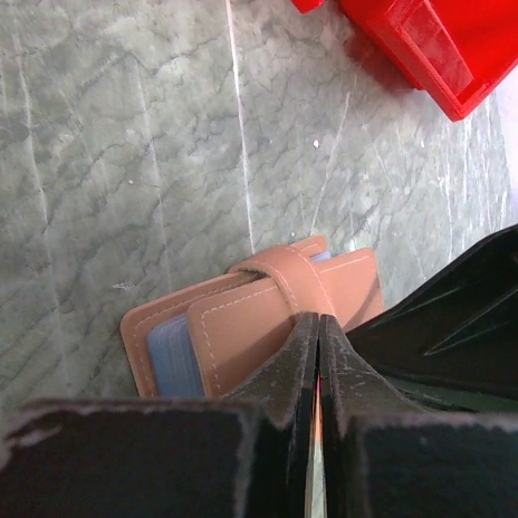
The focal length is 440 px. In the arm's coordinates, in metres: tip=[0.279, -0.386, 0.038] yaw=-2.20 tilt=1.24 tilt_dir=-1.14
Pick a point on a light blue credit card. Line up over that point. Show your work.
Light blue credit card: at (171, 355)
Going straight down, the gripper lands at: (326, 325)
Offset right in the image ≈ -0.046 m
Offset up in the image ≈ -0.009 m
Image right, in the arm's axes = (cos(yaw), sin(yaw)) = (cos(-2.20), sin(-2.20)) = (-0.589, -0.808)
Image up, in the arm's axes = (-sin(yaw), cos(yaw)) = (0.808, -0.589)
Move = offset right × image right + offset up × image up = -0.046 × (-0.589, -0.808) + (-0.009) × (0.808, -0.589) = (0.020, 0.042) m
Goal = tip + move = (0.279, -0.386) + (0.020, 0.042) = (0.299, -0.344) m
Distance to move = √(0.020² + 0.042²) = 0.047 m
Lined up to begin with (within 0.02 m)? 0.047 ≥ 0.02, so no
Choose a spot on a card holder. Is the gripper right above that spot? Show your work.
Card holder: at (251, 329)
Going straight down, the gripper lands at: (326, 325)
Offset right in the image ≈ -0.027 m
Offset up in the image ≈ -0.001 m
Image right, in the arm's axes = (cos(yaw), sin(yaw)) = (cos(-2.20), sin(-2.20)) = (-0.589, -0.808)
Image up, in the arm's axes = (-sin(yaw), cos(yaw)) = (0.808, -0.589)
Move = offset right × image right + offset up × image up = -0.027 × (-0.589, -0.808) + (-0.001) × (0.808, -0.589) = (0.015, 0.022) m
Goal = tip + move = (0.279, -0.386) + (0.015, 0.022) = (0.294, -0.364) m
Distance to move = √(0.015² + 0.022²) = 0.027 m
Lined up (within 0.02 m)? 0.027 ≥ 0.02, so no
